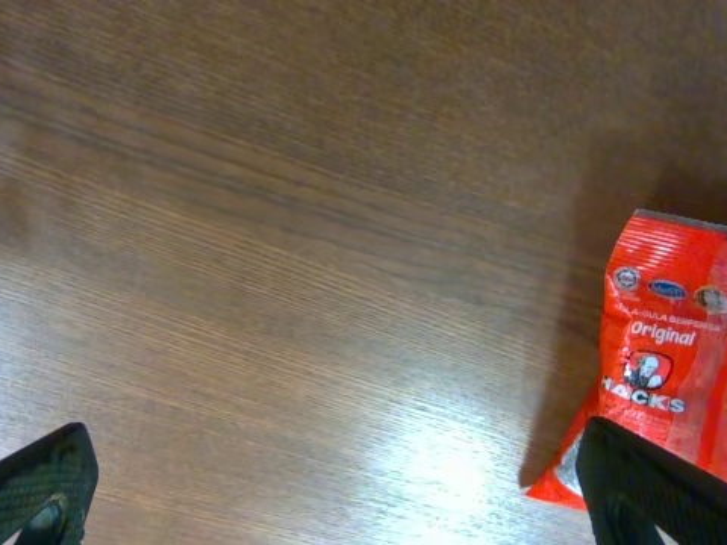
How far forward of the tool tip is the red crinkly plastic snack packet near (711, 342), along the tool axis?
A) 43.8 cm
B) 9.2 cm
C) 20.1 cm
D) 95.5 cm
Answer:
B
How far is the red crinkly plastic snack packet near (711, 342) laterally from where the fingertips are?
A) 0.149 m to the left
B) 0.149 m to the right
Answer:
B
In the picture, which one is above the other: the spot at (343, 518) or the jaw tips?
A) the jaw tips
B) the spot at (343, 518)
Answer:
A
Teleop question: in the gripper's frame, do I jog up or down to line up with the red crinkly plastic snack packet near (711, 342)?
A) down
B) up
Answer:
A
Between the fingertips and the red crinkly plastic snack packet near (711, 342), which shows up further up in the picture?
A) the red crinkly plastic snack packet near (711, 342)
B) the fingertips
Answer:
A
